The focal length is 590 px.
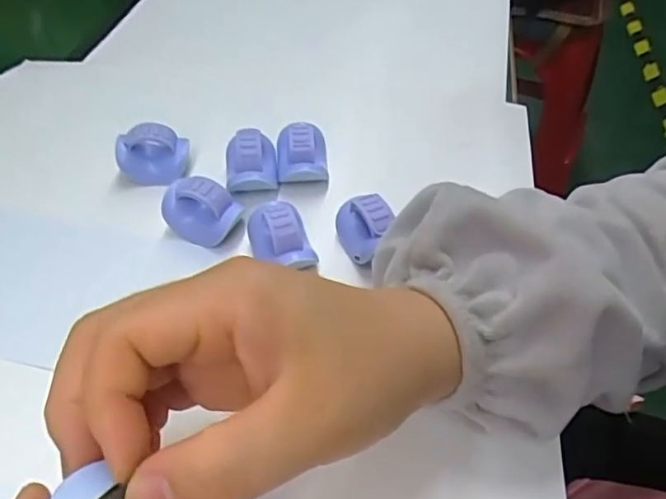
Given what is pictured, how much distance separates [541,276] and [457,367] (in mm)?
42

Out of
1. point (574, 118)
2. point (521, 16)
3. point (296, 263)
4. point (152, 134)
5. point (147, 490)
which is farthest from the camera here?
point (574, 118)

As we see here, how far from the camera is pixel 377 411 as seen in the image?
0.17m

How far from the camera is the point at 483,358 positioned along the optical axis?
201mm

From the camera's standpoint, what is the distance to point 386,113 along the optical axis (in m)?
1.47

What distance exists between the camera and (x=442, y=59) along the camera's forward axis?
4.001 feet

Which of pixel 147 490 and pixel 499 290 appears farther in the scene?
pixel 499 290

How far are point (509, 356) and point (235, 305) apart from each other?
95 millimetres

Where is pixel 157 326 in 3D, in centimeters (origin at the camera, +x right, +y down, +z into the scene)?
(-4.9, 2.2, 16.6)

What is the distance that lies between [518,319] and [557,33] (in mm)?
976

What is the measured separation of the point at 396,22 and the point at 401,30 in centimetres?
4.4

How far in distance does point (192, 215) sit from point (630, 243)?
21.4 centimetres

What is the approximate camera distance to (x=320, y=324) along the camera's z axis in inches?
6.77

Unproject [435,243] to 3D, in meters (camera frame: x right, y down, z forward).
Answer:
(0.038, -0.002, 0.220)

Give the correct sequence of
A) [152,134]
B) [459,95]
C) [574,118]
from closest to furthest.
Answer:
[152,134], [574,118], [459,95]

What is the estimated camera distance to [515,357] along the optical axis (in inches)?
7.87

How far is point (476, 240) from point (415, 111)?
1.28m

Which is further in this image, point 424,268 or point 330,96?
point 330,96

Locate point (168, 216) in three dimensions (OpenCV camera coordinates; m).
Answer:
(-0.090, -0.018, 0.321)

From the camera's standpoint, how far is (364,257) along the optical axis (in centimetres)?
30.2

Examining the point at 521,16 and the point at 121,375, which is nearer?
the point at 121,375

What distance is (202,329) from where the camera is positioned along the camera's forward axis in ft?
0.56

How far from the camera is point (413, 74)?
4.219 ft
